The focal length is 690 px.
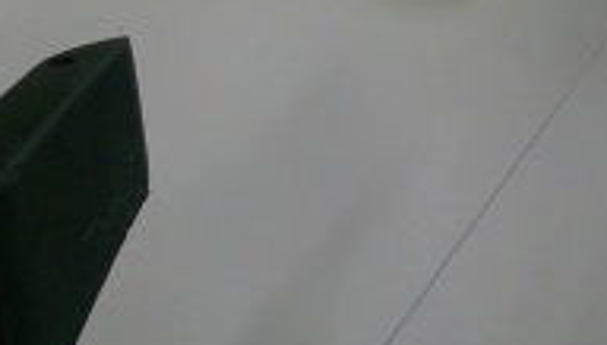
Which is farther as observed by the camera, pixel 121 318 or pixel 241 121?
pixel 241 121

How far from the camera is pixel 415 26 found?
231mm

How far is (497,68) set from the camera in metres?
0.227

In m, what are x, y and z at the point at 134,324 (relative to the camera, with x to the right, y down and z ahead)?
(-0.041, 0.037, 0.175)

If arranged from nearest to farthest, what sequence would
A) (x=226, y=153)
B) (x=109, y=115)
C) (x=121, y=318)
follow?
(x=109, y=115)
(x=121, y=318)
(x=226, y=153)

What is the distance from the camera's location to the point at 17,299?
7.6 cm

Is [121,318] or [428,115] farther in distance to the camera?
[428,115]

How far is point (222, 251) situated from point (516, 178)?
0.092 m

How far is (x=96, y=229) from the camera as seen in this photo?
91 millimetres

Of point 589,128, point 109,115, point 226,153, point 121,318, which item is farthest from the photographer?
point 589,128

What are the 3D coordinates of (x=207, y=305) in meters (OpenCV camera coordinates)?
(-0.024, 0.034, 0.179)

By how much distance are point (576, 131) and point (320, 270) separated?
0.100 meters

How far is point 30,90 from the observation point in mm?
88

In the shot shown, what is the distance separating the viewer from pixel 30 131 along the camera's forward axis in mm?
79

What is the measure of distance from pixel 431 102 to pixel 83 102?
147mm

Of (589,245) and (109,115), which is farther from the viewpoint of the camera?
(589,245)

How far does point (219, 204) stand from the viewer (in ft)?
0.631

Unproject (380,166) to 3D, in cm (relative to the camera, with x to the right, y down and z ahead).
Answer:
(2.3, -0.2, 20.4)

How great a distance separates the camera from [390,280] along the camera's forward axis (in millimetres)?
188

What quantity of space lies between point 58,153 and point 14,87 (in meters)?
0.014

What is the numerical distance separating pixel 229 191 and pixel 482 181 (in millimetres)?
76

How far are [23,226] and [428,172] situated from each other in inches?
5.76

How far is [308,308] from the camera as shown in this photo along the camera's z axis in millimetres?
181
